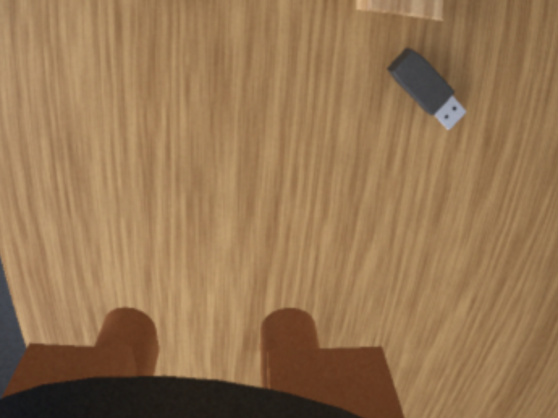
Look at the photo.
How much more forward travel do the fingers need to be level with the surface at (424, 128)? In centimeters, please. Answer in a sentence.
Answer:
Looking down the gripper's axis, the fingertips are behind the surface at (424, 128) by 10.6 cm.
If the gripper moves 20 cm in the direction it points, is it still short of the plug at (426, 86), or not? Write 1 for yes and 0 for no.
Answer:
0
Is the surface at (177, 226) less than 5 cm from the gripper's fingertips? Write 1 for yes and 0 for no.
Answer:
0
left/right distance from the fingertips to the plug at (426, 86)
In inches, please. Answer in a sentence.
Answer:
The left-right offset of the plug at (426, 86) with respect to the end effector is 3.3 in to the right.
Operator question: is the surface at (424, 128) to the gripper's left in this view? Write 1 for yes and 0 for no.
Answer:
0
